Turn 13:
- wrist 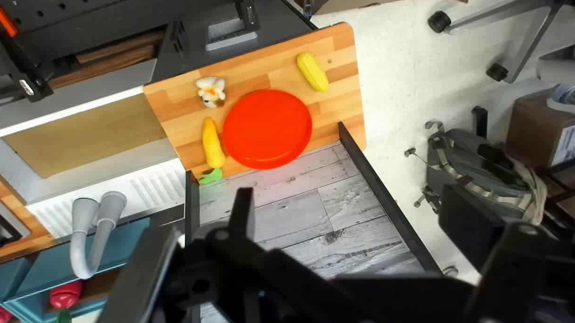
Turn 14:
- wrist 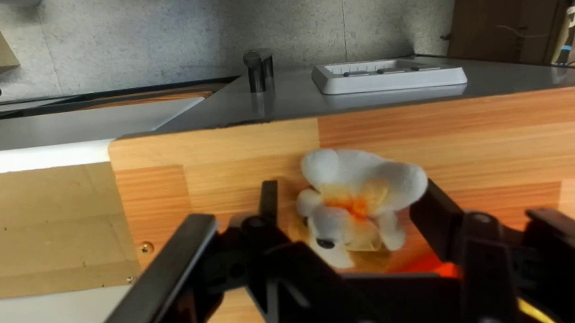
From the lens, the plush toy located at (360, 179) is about 0.14 m away.
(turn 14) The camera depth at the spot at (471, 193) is 0.18 m.
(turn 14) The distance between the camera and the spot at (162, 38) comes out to 0.72 m.
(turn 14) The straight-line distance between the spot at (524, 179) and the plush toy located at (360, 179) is 0.09 m.
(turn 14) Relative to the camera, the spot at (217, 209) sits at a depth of 0.18 m.
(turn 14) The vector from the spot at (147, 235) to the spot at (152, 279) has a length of 0.10 m.
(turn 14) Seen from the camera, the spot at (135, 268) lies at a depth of 0.30 m.
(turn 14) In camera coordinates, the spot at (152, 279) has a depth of 0.09 m.
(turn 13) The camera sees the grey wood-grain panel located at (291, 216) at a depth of 0.62 m.
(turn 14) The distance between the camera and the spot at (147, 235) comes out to 0.19 m.
